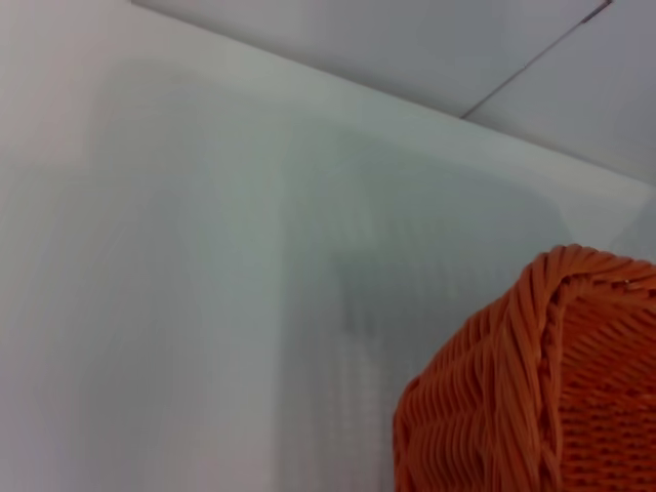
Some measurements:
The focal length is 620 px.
**Question:** Report the depth value at pixel 491,62.
**Answer:** 399 mm

**Question:** Report the depth value at pixel 216,409.
**Answer:** 285 mm

**Question:** Report the depth value at pixel 259,43.
**Answer:** 377 mm

**Question:** Report the depth value at pixel 530,73.
**Answer:** 411 mm

**Question:** Report the depth value at pixel 312,148.
**Answer:** 370 mm

**Question:** Report the depth value at pixel 220,82.
**Answer:** 355 mm

**Question:** Pixel 31,403 — depth?
**Answer:** 250 mm

